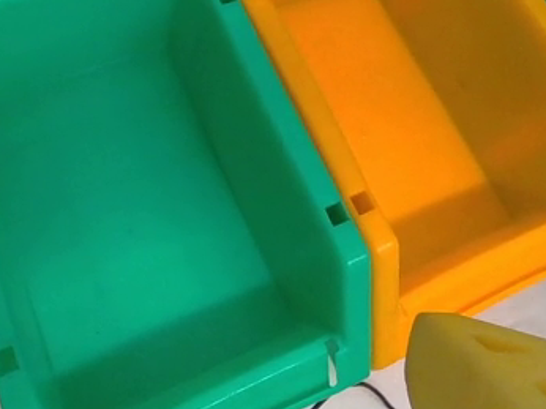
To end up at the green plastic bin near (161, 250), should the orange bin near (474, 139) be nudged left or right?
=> Left.
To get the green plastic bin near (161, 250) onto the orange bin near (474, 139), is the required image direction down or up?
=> Up.
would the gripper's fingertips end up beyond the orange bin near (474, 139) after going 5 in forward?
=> No.
